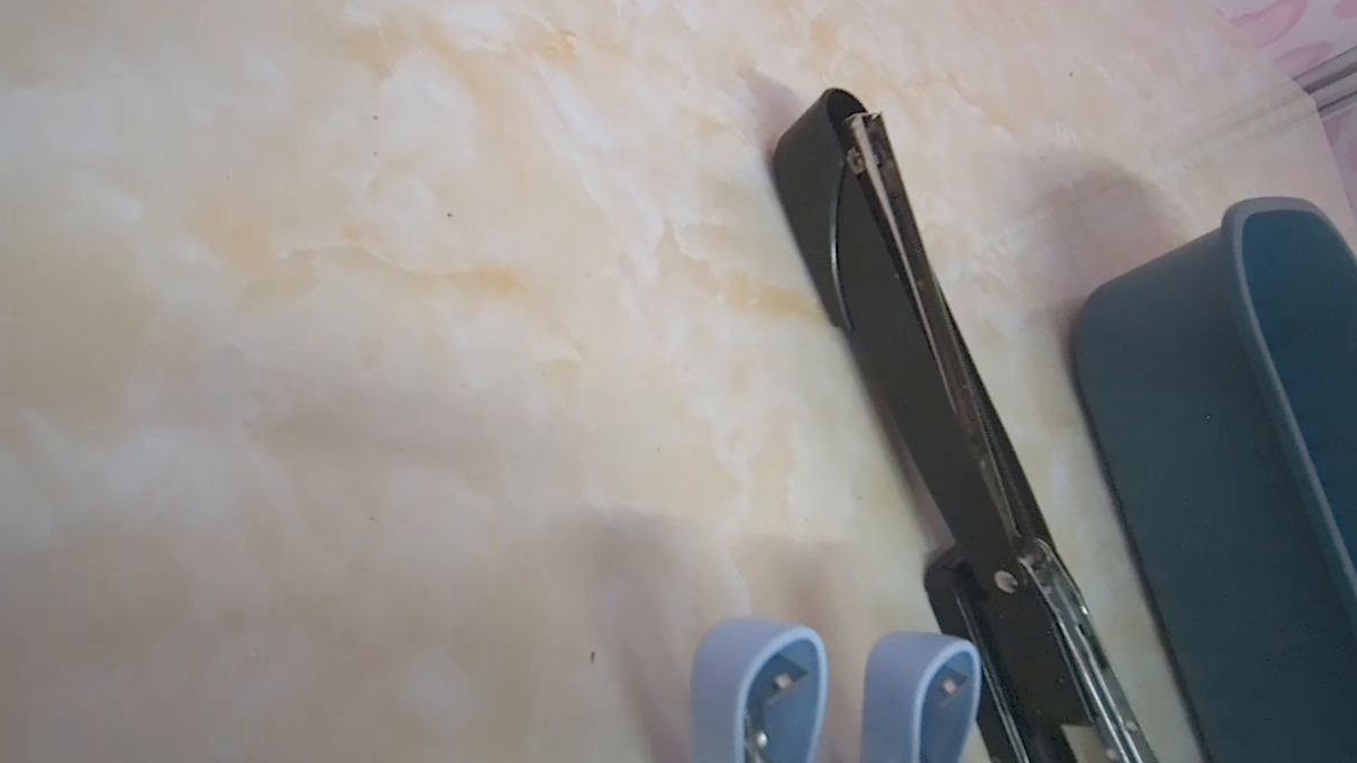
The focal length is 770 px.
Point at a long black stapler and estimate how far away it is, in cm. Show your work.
Position in the image: (1063, 733)
Endpoints: (925, 587), (1049, 531)
Apparent span = √((1049 − 925)² + (587 − 531)²) = 136 px
Actual span ≈ 3.9 cm
Depth = focal length × actual span ÷ apparent span = 770 × 3.9 ÷ 136 = 22.1 cm
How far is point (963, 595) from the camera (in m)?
0.227
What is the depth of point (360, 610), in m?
0.147
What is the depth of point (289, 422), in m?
0.149
